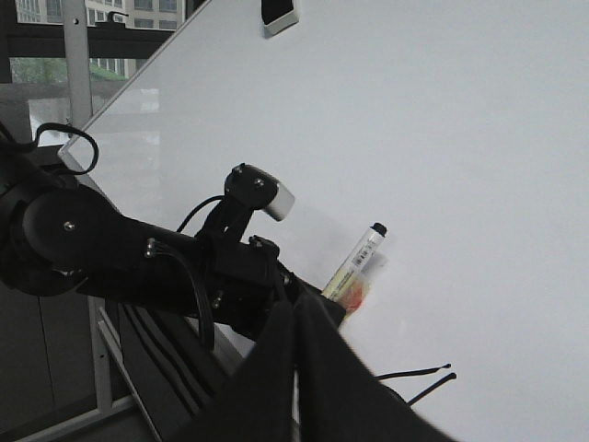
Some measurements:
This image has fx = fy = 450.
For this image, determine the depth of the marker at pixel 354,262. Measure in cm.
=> 39.4
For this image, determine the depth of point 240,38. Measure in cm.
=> 74.7
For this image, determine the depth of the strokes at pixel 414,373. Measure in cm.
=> 34.4
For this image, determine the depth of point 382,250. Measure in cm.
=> 41.4
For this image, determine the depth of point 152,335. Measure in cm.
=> 71.5
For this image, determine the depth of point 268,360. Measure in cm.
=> 8.3
